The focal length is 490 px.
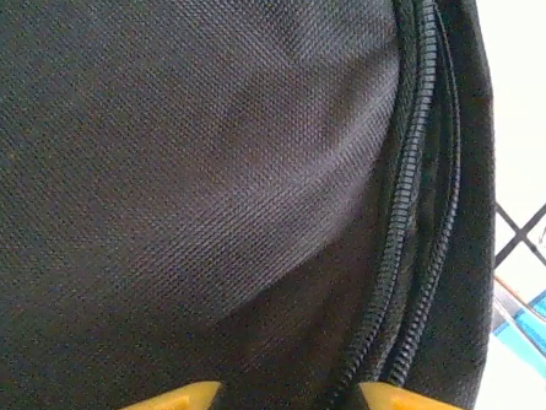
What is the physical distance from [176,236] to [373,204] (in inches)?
2.05

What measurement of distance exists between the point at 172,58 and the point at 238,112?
0.019 metres

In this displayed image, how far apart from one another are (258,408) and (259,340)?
1.5cm

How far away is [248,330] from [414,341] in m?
0.039

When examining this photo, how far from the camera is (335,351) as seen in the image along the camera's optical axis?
0.113 meters

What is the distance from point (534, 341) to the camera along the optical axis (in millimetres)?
183

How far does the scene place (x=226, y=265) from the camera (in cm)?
10.9

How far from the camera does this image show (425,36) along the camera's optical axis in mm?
131

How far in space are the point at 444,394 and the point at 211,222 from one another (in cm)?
6.8

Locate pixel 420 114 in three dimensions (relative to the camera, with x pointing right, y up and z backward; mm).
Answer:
(39, 24, -129)

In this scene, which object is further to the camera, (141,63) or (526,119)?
(526,119)

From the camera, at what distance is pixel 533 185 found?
0.217 metres

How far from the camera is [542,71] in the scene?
0.751 feet

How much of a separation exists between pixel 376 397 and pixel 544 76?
0.207m

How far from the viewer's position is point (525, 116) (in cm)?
22.3

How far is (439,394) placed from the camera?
11.1cm

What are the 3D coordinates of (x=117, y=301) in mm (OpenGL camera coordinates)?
(-33, -20, -103)

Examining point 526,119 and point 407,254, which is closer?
point 407,254

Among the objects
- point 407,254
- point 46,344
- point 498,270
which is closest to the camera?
point 46,344

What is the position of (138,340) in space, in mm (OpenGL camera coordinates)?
(-29, -30, -105)

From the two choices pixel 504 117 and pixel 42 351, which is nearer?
pixel 42 351

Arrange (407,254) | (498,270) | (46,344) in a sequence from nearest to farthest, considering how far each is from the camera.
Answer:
1. (46,344)
2. (407,254)
3. (498,270)

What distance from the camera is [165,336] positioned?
0.349 feet
